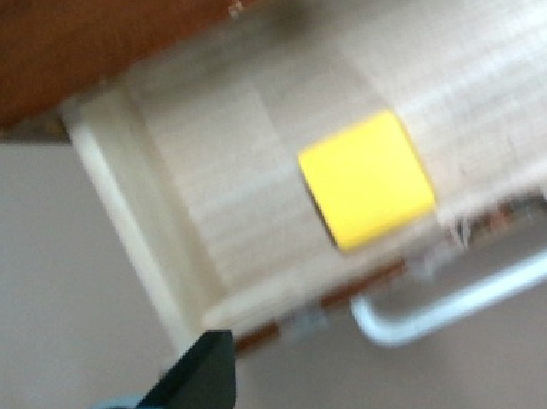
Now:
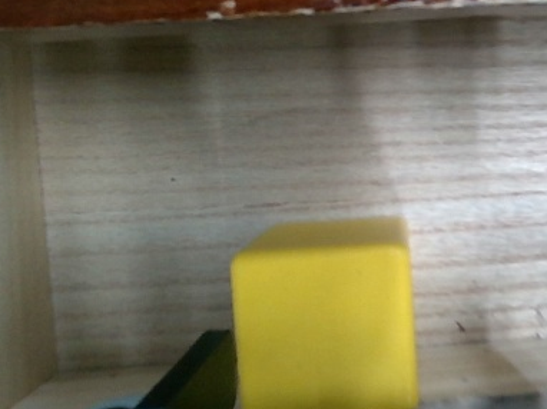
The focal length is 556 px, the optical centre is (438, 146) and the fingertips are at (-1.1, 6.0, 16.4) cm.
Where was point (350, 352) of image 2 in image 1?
[385, 189]
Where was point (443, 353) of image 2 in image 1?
[456, 190]
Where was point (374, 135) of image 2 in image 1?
[358, 72]
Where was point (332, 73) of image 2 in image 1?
[316, 45]
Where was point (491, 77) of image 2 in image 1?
[415, 6]
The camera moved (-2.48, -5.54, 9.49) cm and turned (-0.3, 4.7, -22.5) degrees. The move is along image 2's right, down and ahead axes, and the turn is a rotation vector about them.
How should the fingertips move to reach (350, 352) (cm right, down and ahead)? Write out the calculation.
Same point in image 1: (385, 189)
Lens distortion: small
Without the rotation = (385, 189) rotated by (0.3, -4.7, 22.5) degrees = (328, 154)
Disparity in y = 154 - 352 = -198 px
Pixels from centre = 154 - 146 = 8 px
Depth = (focal length * move down - pixels from centre * move ahead) / disparity = (556 * (-5.54) - 8 * 9.49) / (-198) = (-3080.24 - 75.92) / (-198) = -3156.16 / (-198) = 15.9 cm
Right of the camera = (x - centre x) * depth / focal length = (350 - 438) * 15.9 / 556 = -2.5 cm
Down from the camera = (y - centre y) * depth / focal length = (352 - 146) * 15.9 / 556 = 5.9 cm
Offset = (right, down, depth) - fingertips = (-2.5, 5.9, 15.9) - (-1.1, 6.0, 16.4) = (-1.4, -0.1, -0.5) cm
Would the fingertips close on that exact spot? yes
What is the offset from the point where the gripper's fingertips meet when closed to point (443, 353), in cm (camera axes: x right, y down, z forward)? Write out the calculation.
Same point in image 1: (456, 190)
Lens distortion: small
Without the rotation = (456, 190) rotated by (0.3, -4.7, 22.5) degrees = (394, 182)
Disparity in y = 182 - 353 = -171 px
Pixels from centre = 182 - 146 = 36 px
Depth = (focal length * move down - pixels from centre * move ahead) / disparity = (556 * (-5.54) - 36 * 9.49) / (-171) = (-3080.24 - 341.64) / (-171) = -3421.88 / (-171) = 20.0 cm
Right of the camera = (x - centre x) * depth / focal length = (443 - 438) * 20.0 / 556 = 0.2 cm
Down from the camera = (y - centre y) * depth / focal length = (353 - 146) * 20.0 / 556 = 7.4 cm
Offset = (right, down, depth) - fingertips = (0.2, 7.4, 20.0) - (-1.1, 6.0, 16.4) = (1.3, 1.4, 3.6) cm
Would the fingertips close on that exact spot? no
